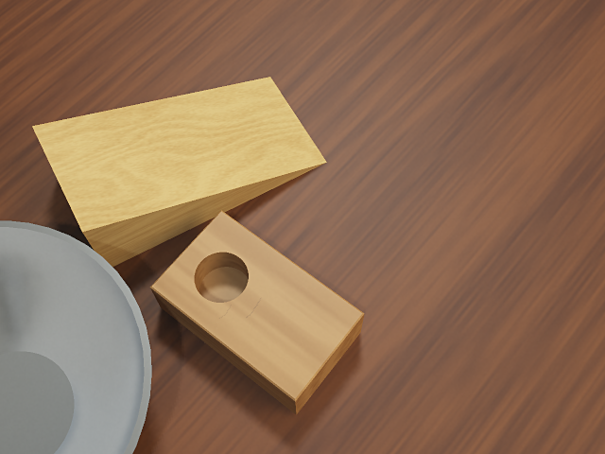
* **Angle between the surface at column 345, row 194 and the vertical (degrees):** 90
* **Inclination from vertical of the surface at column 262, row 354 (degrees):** 90
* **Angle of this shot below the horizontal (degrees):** 64
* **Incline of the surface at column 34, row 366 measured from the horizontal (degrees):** 0
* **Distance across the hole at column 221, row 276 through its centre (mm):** 18
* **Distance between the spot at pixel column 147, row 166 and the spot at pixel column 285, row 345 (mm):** 80
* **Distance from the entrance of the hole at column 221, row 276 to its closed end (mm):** 13
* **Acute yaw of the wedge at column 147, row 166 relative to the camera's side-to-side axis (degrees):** 29
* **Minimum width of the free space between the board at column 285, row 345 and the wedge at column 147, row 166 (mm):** 9
